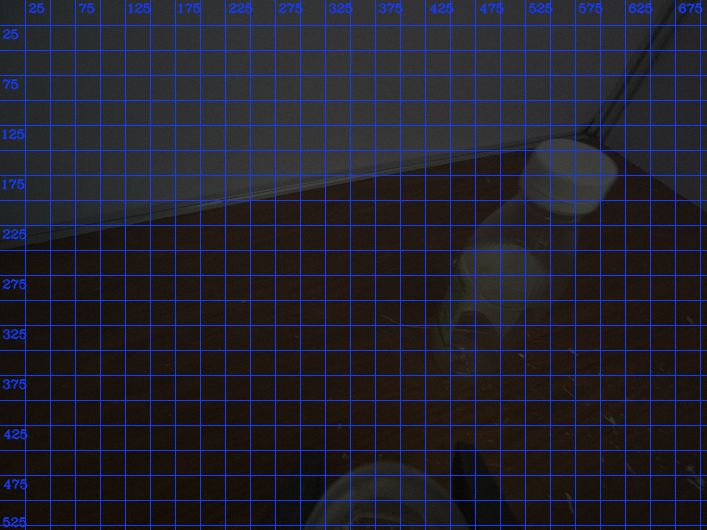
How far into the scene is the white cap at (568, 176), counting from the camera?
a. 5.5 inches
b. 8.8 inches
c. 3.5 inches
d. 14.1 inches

a.

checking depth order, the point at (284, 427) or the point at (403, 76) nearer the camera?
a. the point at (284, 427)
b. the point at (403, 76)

a.

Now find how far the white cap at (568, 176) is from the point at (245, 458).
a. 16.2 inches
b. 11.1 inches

b.

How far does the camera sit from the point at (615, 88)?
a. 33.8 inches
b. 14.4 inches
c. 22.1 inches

c.

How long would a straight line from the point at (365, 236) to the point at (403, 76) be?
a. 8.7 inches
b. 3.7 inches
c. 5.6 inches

a.

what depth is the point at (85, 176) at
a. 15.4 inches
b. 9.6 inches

a.

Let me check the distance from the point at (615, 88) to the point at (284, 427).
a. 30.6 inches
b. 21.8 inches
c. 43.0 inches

a.

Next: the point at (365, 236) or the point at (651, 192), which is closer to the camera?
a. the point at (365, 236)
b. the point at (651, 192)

a.

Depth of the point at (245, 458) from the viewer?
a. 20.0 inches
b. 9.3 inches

b.

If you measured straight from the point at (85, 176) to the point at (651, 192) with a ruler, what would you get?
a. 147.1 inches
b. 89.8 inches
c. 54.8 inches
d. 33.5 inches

d.

